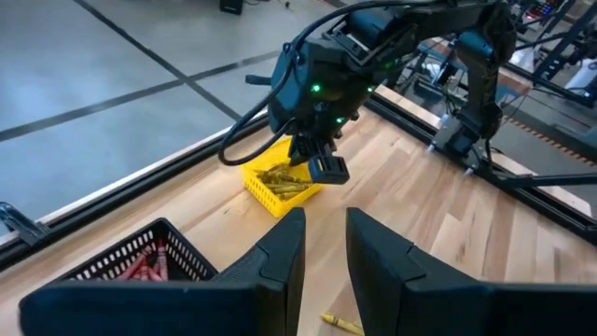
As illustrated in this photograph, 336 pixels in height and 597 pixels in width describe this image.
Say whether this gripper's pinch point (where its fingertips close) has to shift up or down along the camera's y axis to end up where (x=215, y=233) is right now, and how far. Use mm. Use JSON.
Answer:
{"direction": "down", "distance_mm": 75}

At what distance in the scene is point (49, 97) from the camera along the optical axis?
1.757 meters

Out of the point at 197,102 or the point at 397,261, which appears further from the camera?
the point at 197,102

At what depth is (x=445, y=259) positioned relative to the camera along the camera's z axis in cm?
53.2

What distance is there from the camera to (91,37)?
230.9cm

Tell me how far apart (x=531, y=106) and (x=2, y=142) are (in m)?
4.718

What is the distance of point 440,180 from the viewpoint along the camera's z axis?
2.287 ft

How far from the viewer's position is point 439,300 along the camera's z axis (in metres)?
0.047

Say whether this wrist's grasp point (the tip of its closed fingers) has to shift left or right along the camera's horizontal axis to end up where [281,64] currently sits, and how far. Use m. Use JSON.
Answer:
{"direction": "left", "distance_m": 0.031}

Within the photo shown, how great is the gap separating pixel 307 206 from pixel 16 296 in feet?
1.287

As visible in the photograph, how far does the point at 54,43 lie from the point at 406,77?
2808mm

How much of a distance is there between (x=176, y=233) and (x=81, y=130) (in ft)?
5.495

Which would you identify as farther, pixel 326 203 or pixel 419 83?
pixel 419 83

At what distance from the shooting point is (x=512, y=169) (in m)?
0.787

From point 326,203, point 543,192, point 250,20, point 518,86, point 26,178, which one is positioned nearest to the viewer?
point 326,203

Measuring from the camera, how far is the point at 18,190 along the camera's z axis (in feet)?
4.297

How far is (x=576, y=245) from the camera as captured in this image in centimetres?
65.9

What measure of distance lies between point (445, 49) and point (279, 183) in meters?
1.468

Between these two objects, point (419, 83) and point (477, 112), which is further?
point (419, 83)

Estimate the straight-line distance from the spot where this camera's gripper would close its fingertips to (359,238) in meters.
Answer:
0.028

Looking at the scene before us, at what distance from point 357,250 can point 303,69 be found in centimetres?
25.9

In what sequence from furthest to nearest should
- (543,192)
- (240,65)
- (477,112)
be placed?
(240,65) → (543,192) → (477,112)

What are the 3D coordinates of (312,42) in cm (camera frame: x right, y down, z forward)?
(1.2, -12.8, 30.0)

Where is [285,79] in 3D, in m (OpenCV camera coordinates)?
(-0.016, -0.099, 0.331)

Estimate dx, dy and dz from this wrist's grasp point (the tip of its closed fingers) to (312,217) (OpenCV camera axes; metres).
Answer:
(0.011, 0.063, 0.412)

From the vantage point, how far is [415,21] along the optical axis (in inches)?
12.54

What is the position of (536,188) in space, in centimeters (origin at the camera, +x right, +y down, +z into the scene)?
(59.2, 4.4, 74.7)
